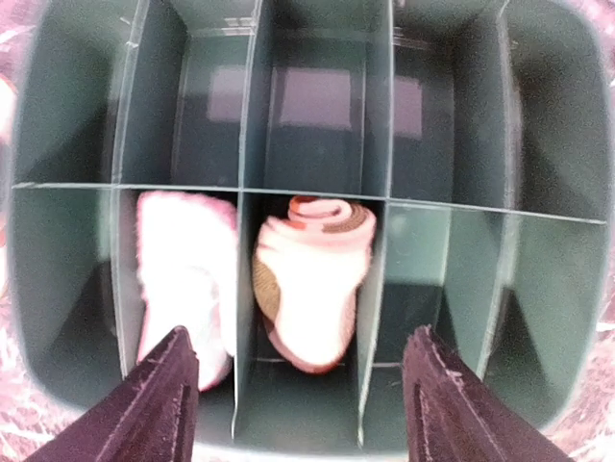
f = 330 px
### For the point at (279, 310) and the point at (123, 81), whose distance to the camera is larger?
the point at (123, 81)

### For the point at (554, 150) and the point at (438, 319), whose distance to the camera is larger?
the point at (438, 319)

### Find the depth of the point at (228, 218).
5.7 inches

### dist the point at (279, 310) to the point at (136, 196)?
3.6 inches

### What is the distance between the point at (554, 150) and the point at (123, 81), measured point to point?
11.3 inches

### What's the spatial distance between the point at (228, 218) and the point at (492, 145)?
5.3 inches

